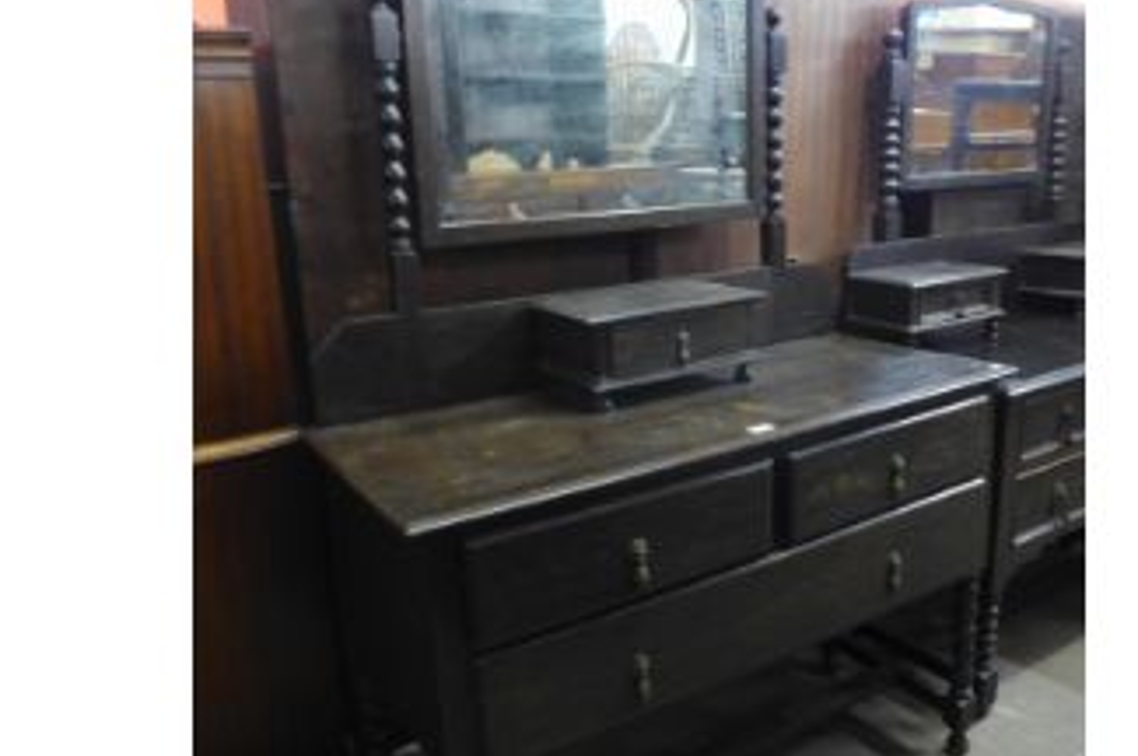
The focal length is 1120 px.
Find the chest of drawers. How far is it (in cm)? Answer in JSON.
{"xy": [642, 554], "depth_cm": 150.7}
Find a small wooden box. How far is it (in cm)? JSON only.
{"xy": [646, 334], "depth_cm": 175.4}
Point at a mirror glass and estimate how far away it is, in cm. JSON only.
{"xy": [583, 68], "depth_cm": 188.1}
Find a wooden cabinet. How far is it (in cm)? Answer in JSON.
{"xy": [250, 495], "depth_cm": 173.8}
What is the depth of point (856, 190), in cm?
242.4
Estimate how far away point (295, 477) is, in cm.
176.2
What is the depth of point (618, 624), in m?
1.508
